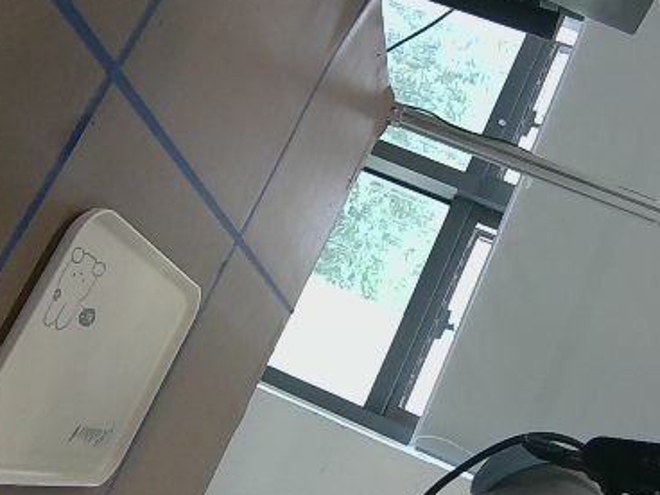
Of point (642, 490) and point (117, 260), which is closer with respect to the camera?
point (642, 490)

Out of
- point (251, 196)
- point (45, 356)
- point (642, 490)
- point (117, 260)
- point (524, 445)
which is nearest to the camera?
point (642, 490)

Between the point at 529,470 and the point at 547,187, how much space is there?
101.5 cm

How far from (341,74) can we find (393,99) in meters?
0.345

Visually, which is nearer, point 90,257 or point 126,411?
point 90,257

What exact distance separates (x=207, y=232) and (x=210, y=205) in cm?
3.4

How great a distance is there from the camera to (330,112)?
1121 mm

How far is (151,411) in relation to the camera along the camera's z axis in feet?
3.112

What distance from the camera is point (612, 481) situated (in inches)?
18.83

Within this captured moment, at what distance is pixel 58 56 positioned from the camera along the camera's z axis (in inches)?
21.63

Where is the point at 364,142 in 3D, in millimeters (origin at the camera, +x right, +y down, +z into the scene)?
(58, -172, 1363)

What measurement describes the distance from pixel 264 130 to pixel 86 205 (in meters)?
0.311

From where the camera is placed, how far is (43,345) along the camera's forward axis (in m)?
0.672

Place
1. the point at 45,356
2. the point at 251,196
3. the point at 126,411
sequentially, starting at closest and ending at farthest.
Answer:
the point at 45,356, the point at 126,411, the point at 251,196

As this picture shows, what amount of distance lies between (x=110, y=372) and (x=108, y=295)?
0.102 metres

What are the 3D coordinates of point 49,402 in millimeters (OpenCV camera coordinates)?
(-232, 129, 715)

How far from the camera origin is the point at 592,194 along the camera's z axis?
4.665 feet

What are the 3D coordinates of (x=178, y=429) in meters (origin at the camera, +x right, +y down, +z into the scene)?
(-0.187, 0.227, 1.056)

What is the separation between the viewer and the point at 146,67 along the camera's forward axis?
0.649 metres

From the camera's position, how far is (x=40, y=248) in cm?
61.7

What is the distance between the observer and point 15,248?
589mm

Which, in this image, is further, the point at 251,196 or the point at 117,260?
the point at 251,196

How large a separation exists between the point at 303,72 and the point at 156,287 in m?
0.312
